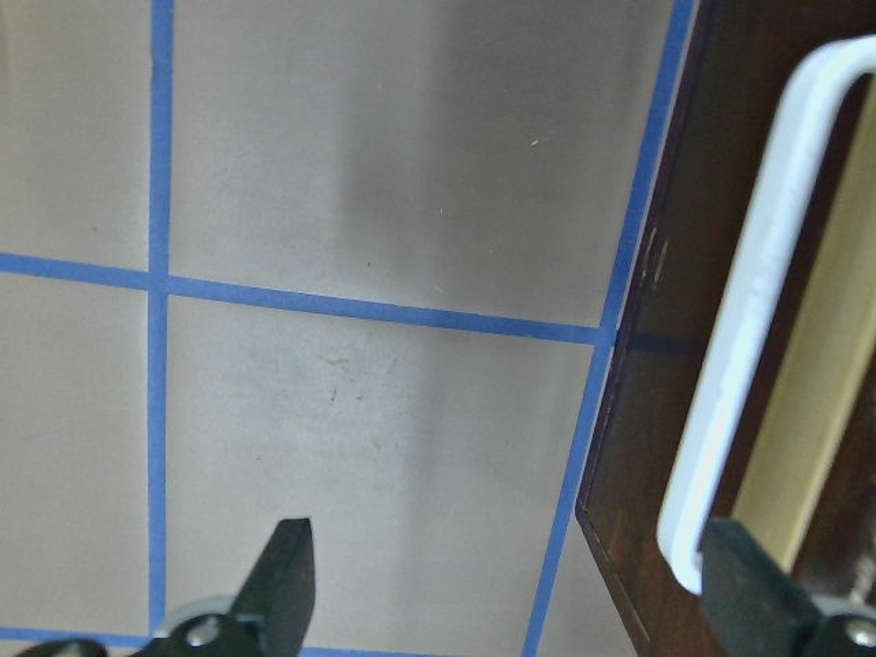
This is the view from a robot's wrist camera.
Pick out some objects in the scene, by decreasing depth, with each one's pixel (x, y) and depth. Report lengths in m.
- dark brown wooden cabinet: [741, 56], 0.261 m
- white handle: [810, 101], 0.165 m

